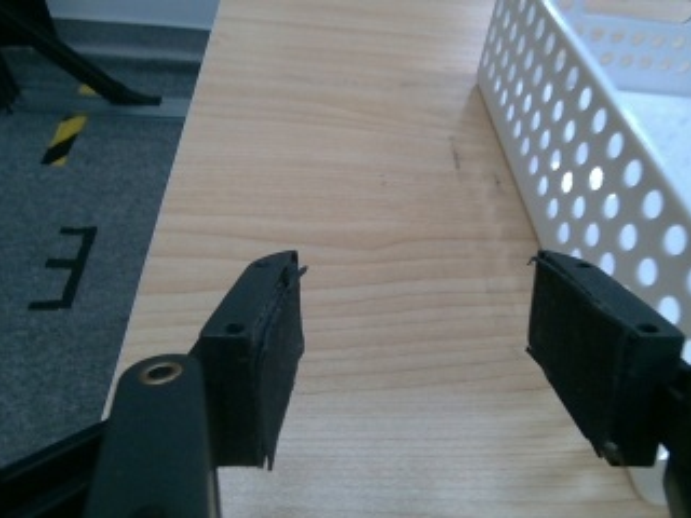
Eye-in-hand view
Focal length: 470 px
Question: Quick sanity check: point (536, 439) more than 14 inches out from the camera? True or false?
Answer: false

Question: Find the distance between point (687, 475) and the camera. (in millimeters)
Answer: 63

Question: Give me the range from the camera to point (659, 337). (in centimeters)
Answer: 6.8

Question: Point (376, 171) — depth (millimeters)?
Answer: 248

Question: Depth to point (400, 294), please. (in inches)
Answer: 7.8

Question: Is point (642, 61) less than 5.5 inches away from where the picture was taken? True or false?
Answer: false

